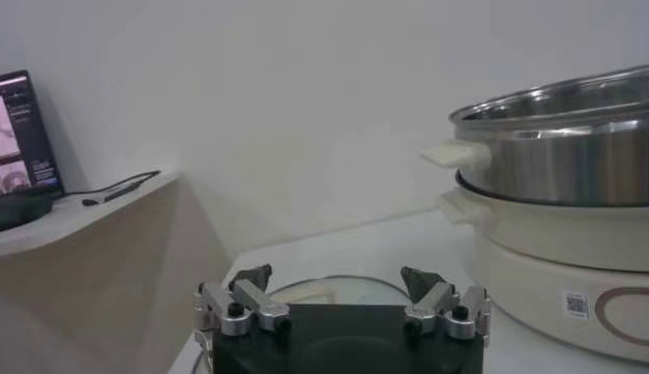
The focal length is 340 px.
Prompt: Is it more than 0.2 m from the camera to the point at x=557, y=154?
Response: yes

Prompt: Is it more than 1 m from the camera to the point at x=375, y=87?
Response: no

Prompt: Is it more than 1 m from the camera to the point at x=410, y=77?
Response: no

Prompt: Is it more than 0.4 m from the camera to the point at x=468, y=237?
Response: yes

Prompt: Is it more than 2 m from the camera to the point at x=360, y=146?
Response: no

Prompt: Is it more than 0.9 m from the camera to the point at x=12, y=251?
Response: no

